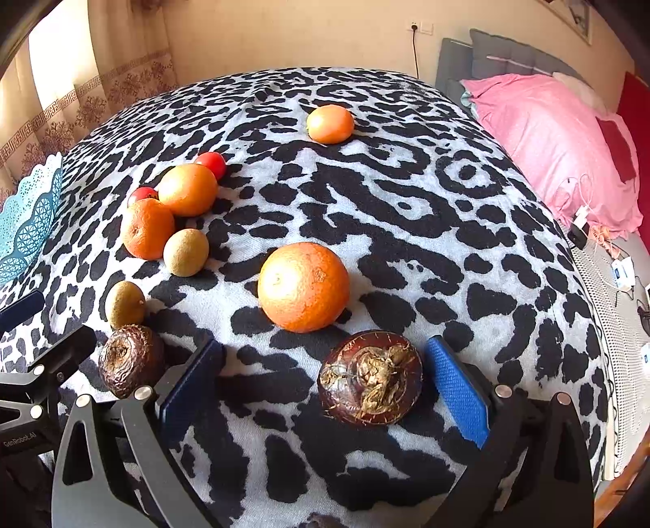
<question>Find the true width of the orange at x=303, y=284. (Unit: mm) Reply in plain English.</question>
<answer>A grasp on the orange at x=303, y=284 requires a jaw opening of about 39 millimeters.</answer>
<question>Which one's nearer, the red tomato at x=213, y=160 or the yellow-orange oval fruit at x=188, y=189? Reply in plain English.</question>
<answer>Comparing the red tomato at x=213, y=160 with the yellow-orange oval fruit at x=188, y=189, the nearer to the camera is the yellow-orange oval fruit.</answer>
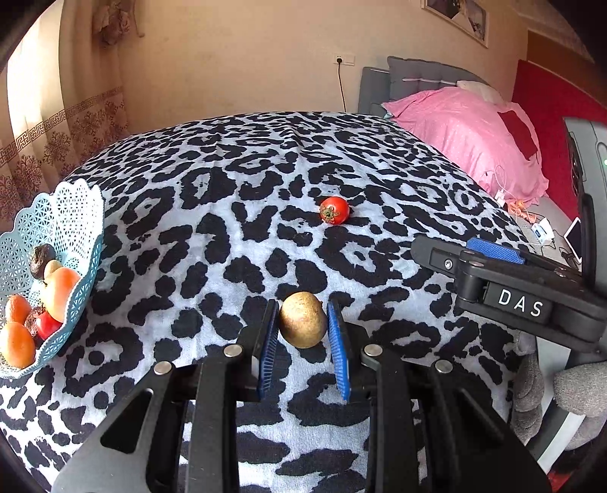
<question>Find the true width of the red tomato at x=334, y=209. (Unit: mm) Reply in plain English.</question>
<answer>A grasp on the red tomato at x=334, y=209 requires a jaw opening of about 27 millimeters.</answer>
<question>Which one's nearer, the golden-brown fruit at x=302, y=319 or the red tomato at x=334, y=209? Reply in plain English.</question>
<answer>Comparing the golden-brown fruit at x=302, y=319 with the red tomato at x=334, y=209, the nearer to the camera is the golden-brown fruit.</answer>
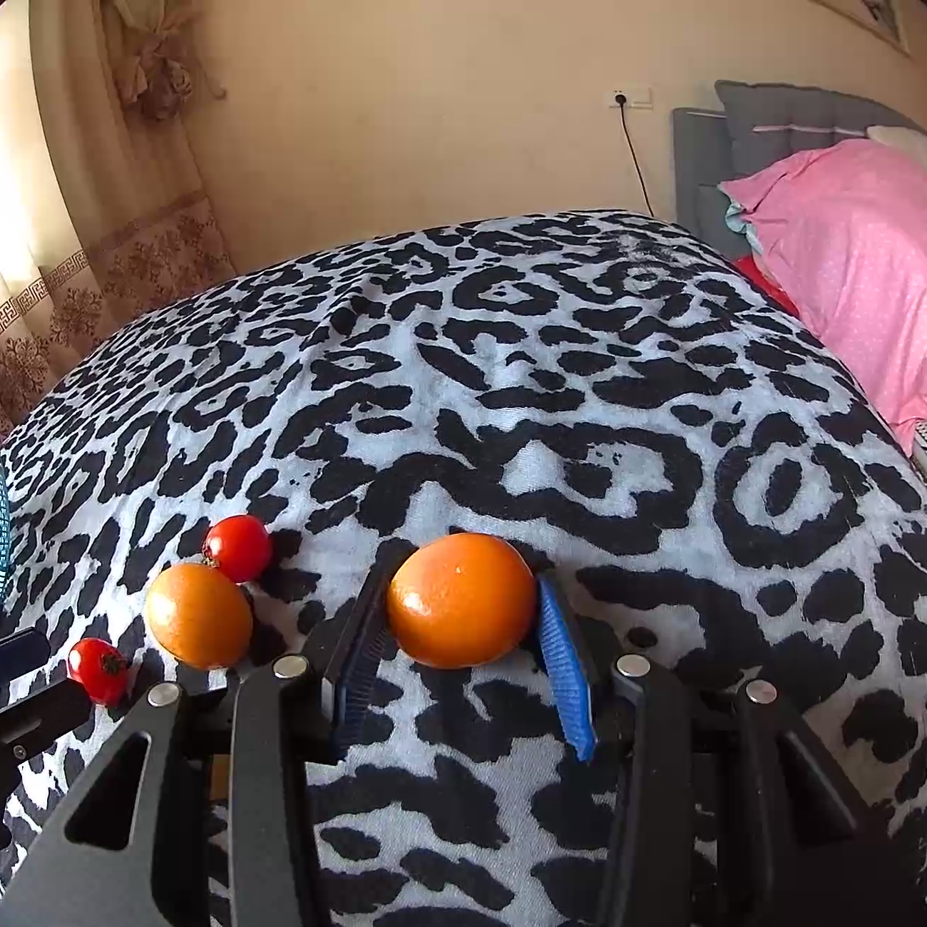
<question>Find the true width of the large orange fruit at x=463, y=597. (Unit: mm) Reply in plain English.</question>
<answer>A grasp on the large orange fruit at x=463, y=597 requires a jaw opening of about 39 millimeters.</answer>
<question>Which one's nearer, the large orange fruit at x=463, y=597 or the small red tomato at x=237, y=545? Reply in plain English.</question>
<answer>Comparing the large orange fruit at x=463, y=597 with the small red tomato at x=237, y=545, the nearer to the camera is the large orange fruit.</answer>
